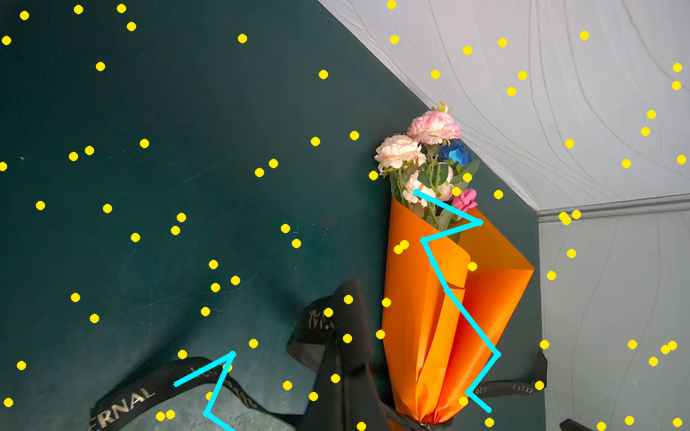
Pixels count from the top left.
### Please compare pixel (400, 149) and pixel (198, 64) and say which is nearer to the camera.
Pixel (198, 64).

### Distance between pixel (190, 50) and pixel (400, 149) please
10.4 inches.

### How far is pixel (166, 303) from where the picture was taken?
8.3 inches.

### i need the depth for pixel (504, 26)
13.2 inches.

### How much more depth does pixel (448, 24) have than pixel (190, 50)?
4.0 inches.

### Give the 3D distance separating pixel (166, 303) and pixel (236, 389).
3.9 inches.

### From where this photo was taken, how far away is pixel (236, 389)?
9.0 inches.

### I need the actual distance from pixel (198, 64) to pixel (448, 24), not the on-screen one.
13.4 inches.

